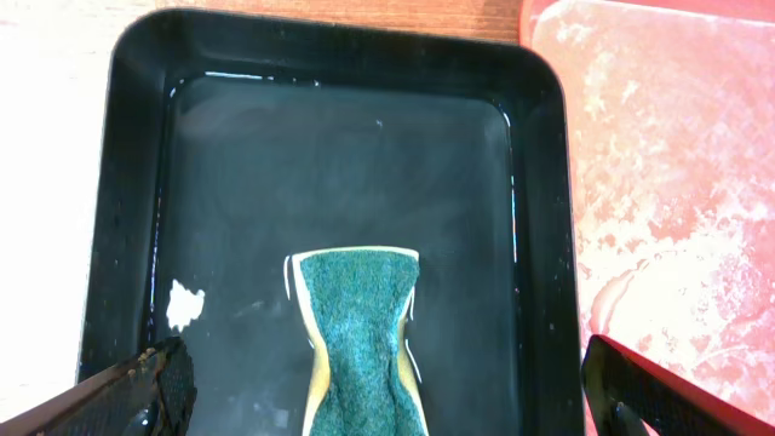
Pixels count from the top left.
sideways move needed to align with the green sponge @ (360,339)? Roughly is fine.
=> Estimate: 0.01 m to the left.
In the gripper's camera frame: up or down to point at the black tray @ (339,145)?
=> Up.
If you want to line up with the black tray @ (339,145), is it a left or a right move?
=> Left, that's it.
Forward gap along the tool axis between gripper tips and the black tray @ (339,145)? Roughly is fine.
=> 0.12 m forward.
